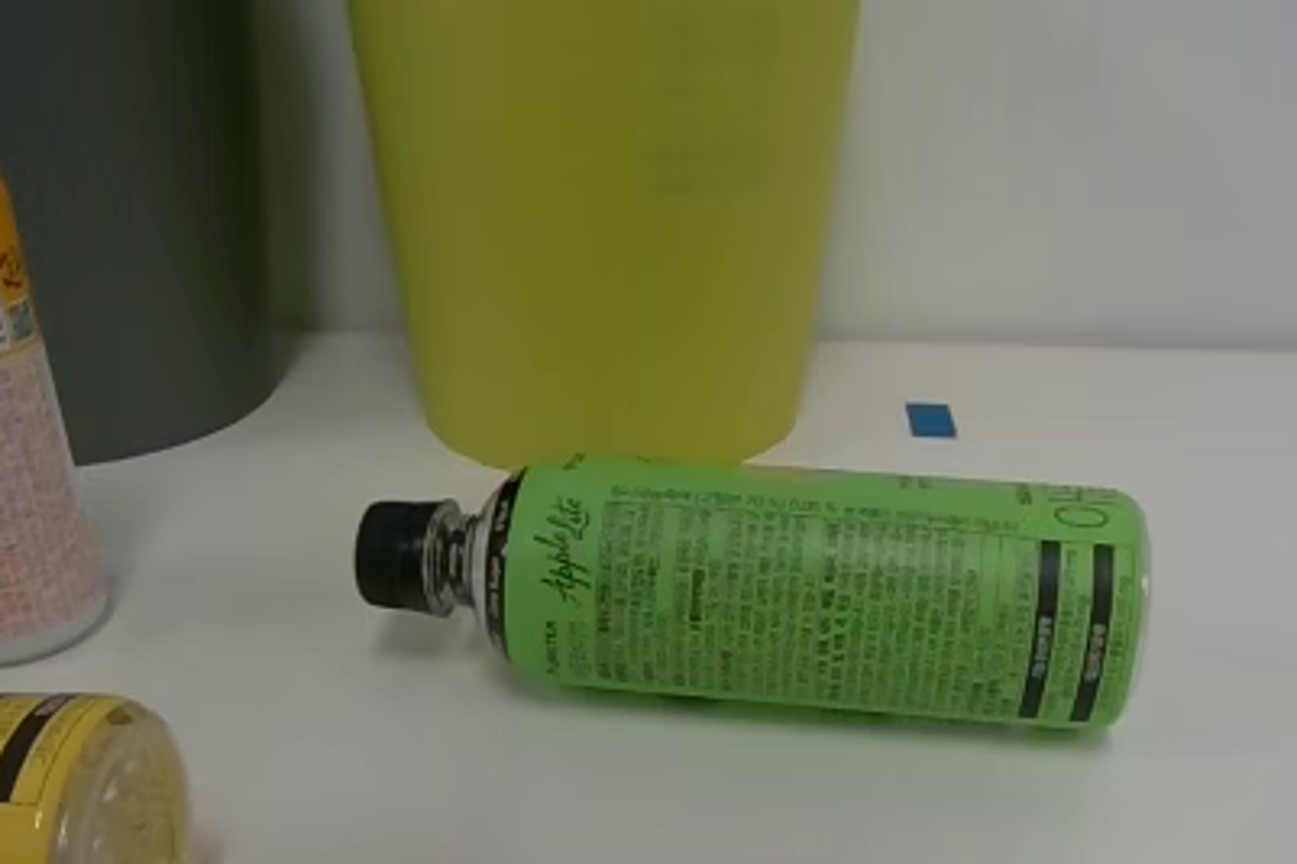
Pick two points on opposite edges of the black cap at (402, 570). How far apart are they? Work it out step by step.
True span ≈ 2.8 cm
Edges: (402, 506), (402, 609)
Apparent span = 609 - 506 = 103 px
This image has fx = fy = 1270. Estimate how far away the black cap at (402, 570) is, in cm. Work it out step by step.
Distance from the camera = focal length · true span / apparent span = 1270 · 2.8 / 103 = 34.5 cm
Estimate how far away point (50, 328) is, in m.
0.450
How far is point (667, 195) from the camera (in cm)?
42.0
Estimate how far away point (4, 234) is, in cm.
31.8
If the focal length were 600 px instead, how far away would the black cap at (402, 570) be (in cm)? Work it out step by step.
Distance from the camera = focal length · true span / apparent span = 600 · 2.8 / 103 = 16.3 cm
